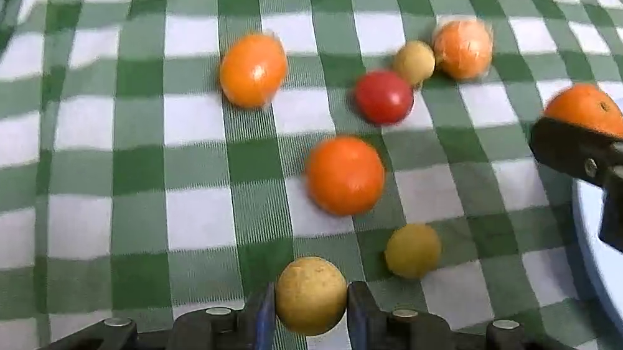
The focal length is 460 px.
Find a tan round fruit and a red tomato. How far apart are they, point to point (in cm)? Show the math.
Tan round fruit: at (414, 63), depth ≈ 27.2 cm
Red tomato: at (383, 97), depth ≈ 25.5 cm
Difference across the image ≈ 3.3 cm
Depth difference = 27.2 - 25.5 = 1.7 cm
Total distance = √(difference across the image² + depth difference²) = √(3.3² + 1.7²) = 3.7 cm
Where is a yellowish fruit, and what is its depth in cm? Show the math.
Position in the image: (310, 293)
Edges: (311, 257), (311, 336)
Size in pixels = 336 - 257 = 79 px
True size ≈ 2.6 cm
Distance = focal length · true size / size in pixels = 460 · 2.6 / 79 = 15.1 cm
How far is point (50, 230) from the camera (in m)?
0.201
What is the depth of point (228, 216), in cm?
22.8
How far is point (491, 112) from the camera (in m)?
0.284
